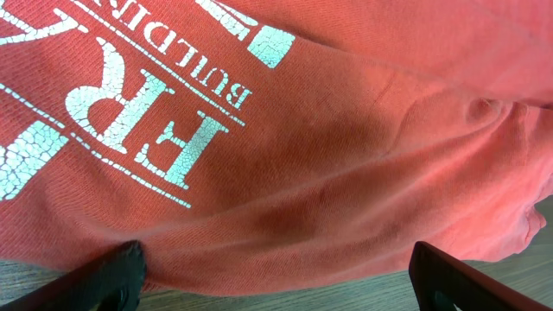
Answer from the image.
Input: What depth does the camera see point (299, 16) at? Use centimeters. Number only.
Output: 11
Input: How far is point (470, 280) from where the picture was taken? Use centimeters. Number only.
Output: 7
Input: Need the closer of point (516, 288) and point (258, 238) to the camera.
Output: point (258, 238)
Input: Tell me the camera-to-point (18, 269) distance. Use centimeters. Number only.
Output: 8
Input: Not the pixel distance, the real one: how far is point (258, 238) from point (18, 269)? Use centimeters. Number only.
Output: 8
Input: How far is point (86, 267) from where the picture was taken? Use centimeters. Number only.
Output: 7
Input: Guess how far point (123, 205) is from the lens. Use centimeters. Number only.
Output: 9
